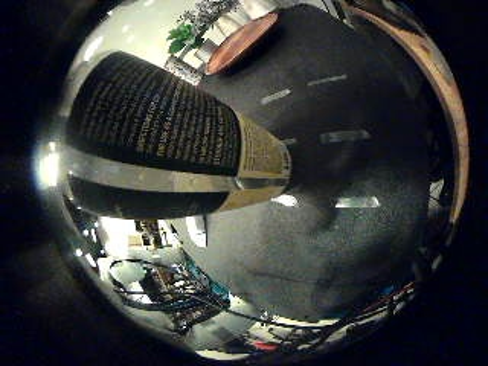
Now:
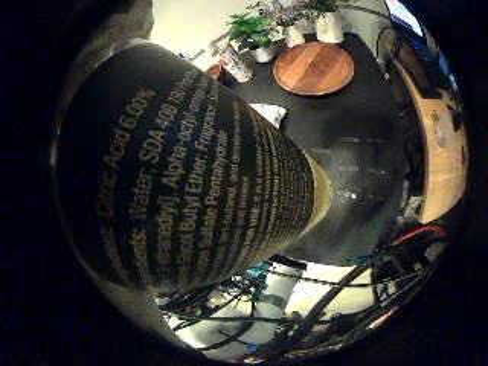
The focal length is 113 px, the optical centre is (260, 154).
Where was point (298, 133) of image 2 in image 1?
hidden
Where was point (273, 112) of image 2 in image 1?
hidden
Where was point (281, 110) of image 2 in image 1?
hidden
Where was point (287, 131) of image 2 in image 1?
hidden
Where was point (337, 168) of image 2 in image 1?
hidden
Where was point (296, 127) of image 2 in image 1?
hidden
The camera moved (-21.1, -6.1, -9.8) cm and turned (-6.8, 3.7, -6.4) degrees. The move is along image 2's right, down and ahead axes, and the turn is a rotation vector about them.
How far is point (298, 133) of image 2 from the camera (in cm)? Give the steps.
Same point in image 1: hidden, so can't triangulate
Estimated depth ≈ 31.6 cm
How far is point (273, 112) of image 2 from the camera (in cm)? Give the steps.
Same point in image 1: hidden, so can't triangulate
Estimated depth ≈ 31.2 cm
